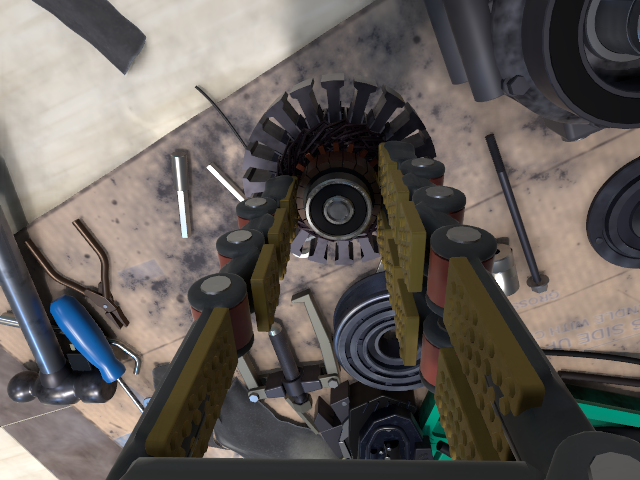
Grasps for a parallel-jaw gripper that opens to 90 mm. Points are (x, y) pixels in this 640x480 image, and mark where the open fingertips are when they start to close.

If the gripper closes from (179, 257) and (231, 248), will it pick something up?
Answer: No

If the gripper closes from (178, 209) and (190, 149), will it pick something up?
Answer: No

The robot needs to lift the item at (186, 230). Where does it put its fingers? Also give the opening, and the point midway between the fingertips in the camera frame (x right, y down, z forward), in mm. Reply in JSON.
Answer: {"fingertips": [[156, 191], [214, 184]], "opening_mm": 51, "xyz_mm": [-113, -43, 368]}

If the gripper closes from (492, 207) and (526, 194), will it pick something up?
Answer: Yes

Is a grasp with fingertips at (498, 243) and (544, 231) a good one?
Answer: No

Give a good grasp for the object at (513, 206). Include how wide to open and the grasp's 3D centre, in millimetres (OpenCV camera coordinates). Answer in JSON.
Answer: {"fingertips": [[497, 222], [531, 208]], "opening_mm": 29, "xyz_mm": [163, -21, 369]}

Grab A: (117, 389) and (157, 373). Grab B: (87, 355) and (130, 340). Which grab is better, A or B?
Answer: B

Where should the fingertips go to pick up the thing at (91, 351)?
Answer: [[77, 353], [147, 350]]

